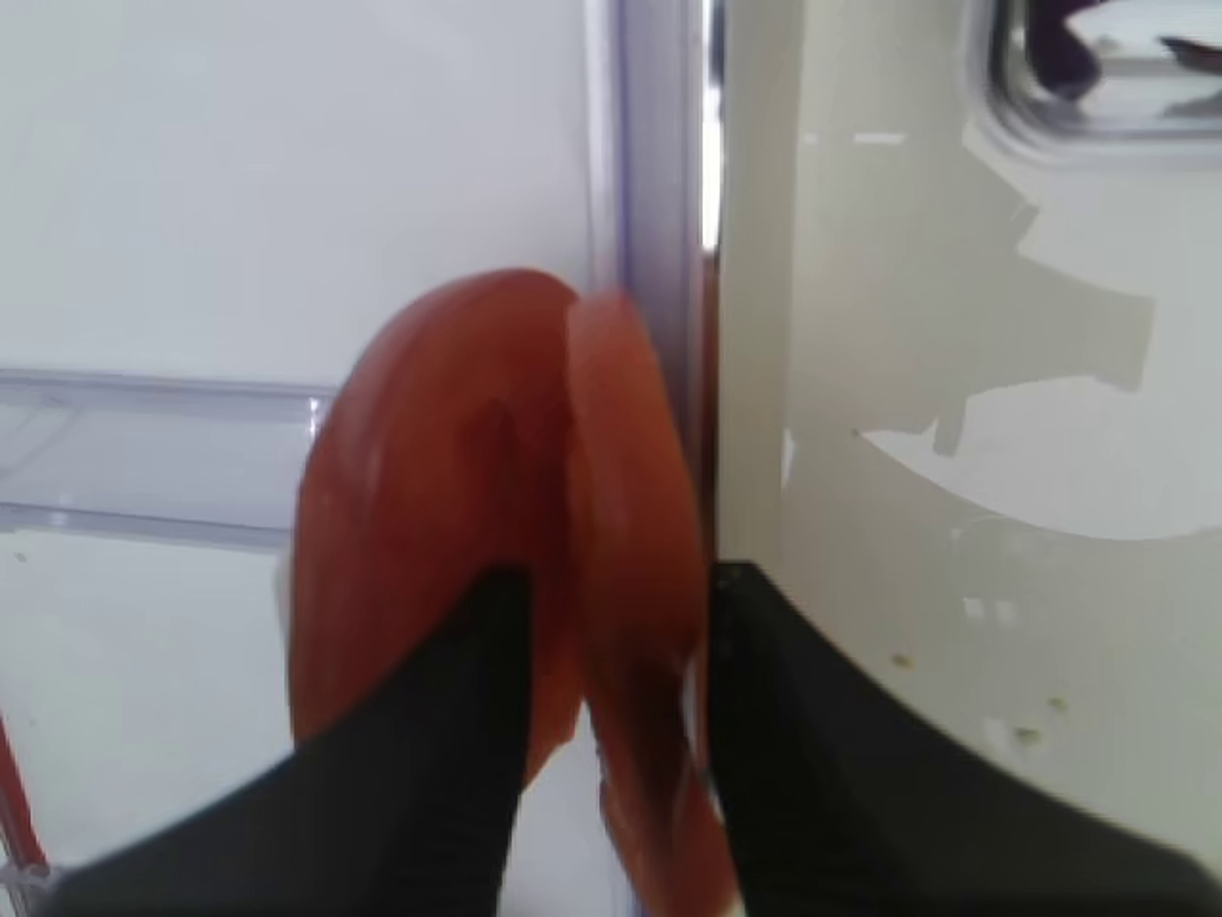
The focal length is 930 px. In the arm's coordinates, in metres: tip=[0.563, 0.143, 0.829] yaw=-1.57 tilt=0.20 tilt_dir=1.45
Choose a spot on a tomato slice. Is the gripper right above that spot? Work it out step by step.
Tomato slice: at (634, 497)
Spot straight below the gripper: (621, 630)
Error right in the picture ≈ 0.004 m
Error up in the picture ≈ 0.025 m
Picture right, in the arm's axes = (cos(yaw), sin(yaw)) = (cos(-1.57), sin(-1.57)) = (0.001, -1.000)
Picture up, in the arm's axes = (-sin(yaw), cos(yaw)) = (1.000, 0.001)
Move = error right × picture right + error up × picture up = 0.004 × (0.001, -1.000) + 0.025 × (1.000, 0.001) = (0.025, -0.004) m
Target = tip + move = (0.563, 0.143) + (0.025, -0.004) = (0.588, 0.139) m
Distance to move = √(0.025² + (-0.004)²) = 0.025 m
Lined up (within 0.02 m)? 0.025 ≥ 0.02, so no
